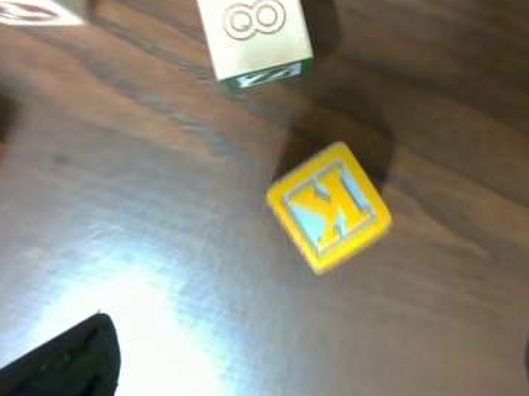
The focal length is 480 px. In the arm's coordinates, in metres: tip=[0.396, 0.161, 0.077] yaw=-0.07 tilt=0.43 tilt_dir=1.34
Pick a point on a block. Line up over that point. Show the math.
Block: pixel (323, 199)
Where the gripper would land: (298, 271)
Gap right in the picture ≈ 0.006 m
Gap up in the picture ≈ 0.028 m
Picture right, in the arm's axes = (cos(yaw), sin(yaw)) = (cos(-0.07), sin(-0.07)) = (0.998, -0.070)
Picture up, in the arm's axes = (-sin(yaw), cos(yaw)) = (0.070, 0.998)
Move = gap right × picture right + gap up × picture up = 0.006 × (0.998, -0.070) + 0.028 × (0.070, 0.998) = (0.008, 0.028) m
Goal = tip + move = (0.396, 0.161) + (0.008, 0.028) = (0.404, 0.189) m
Length of the move = √(0.008² + 0.028²) = 0.029 m
Lined up already (within 0.02 m)? 0.029 ≥ 0.02, so no
